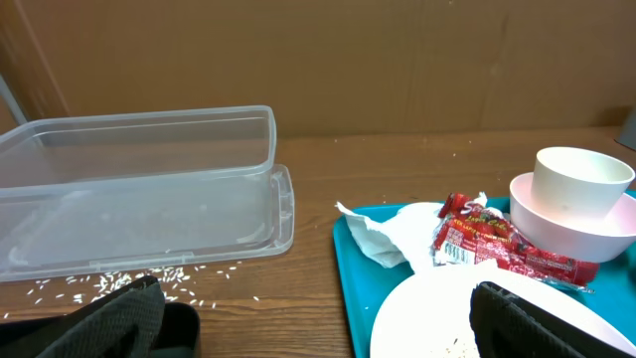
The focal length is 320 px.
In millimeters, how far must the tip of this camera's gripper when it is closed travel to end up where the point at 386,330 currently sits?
175

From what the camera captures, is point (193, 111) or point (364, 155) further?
point (364, 155)

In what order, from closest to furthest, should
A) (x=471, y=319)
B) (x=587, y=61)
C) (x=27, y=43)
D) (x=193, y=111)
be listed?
(x=471, y=319), (x=193, y=111), (x=27, y=43), (x=587, y=61)

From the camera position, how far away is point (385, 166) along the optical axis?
1.675 feet

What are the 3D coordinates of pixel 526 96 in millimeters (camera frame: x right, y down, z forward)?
(384, -155, 595)

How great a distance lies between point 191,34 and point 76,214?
1.123ft

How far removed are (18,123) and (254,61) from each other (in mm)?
446

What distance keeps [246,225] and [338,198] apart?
143 mm

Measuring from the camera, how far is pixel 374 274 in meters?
0.315

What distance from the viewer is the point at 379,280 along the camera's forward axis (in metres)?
0.308

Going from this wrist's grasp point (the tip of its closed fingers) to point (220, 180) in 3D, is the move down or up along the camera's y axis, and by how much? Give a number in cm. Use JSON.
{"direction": "up", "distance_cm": 3.4}

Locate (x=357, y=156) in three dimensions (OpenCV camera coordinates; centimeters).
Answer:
(6.3, -4.0, 54.0)

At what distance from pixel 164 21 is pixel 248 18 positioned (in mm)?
133

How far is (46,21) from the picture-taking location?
499 millimetres

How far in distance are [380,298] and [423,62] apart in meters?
0.423

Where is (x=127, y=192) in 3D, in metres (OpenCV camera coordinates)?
(-0.175, 0.011, 0.291)

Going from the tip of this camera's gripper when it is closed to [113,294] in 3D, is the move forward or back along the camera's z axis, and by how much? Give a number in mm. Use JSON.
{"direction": "back", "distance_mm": 18}

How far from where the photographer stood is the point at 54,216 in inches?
11.75

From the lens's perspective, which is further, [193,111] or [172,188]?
[193,111]

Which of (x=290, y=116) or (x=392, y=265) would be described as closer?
(x=392, y=265)

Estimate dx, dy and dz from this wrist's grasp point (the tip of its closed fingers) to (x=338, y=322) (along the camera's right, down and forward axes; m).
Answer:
(0.017, 0.087, 0.179)

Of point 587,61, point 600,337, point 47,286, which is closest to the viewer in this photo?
point 600,337

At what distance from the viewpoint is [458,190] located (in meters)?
0.446

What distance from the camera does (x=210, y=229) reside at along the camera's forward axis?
33.2 centimetres

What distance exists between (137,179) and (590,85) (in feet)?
2.466

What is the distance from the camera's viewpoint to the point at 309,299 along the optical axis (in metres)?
0.295

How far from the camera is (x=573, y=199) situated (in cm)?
28.7
